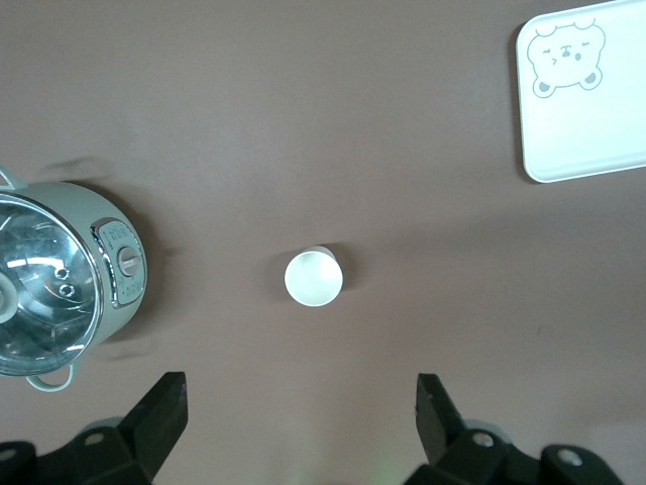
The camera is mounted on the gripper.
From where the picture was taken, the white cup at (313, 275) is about 20.5 inches away.
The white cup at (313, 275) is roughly 3.1 inches across.
